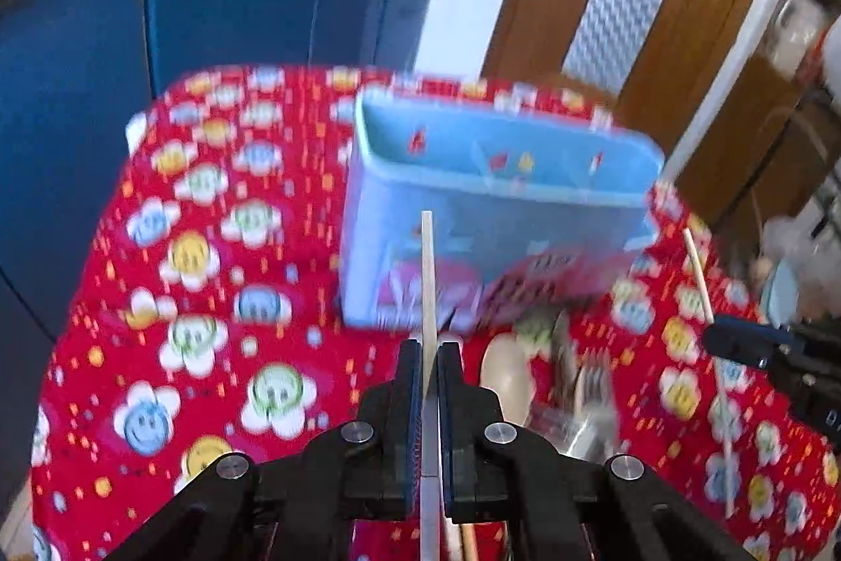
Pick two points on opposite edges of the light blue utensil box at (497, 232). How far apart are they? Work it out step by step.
True size ≈ 12.2 cm
Endpoints: (488, 324), (511, 114)
Size in pixels = √((511 − 488)² + (324 − 114)²) = 211 px
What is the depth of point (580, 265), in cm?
21.8
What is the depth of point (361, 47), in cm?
114.0
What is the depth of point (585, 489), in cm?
6.5
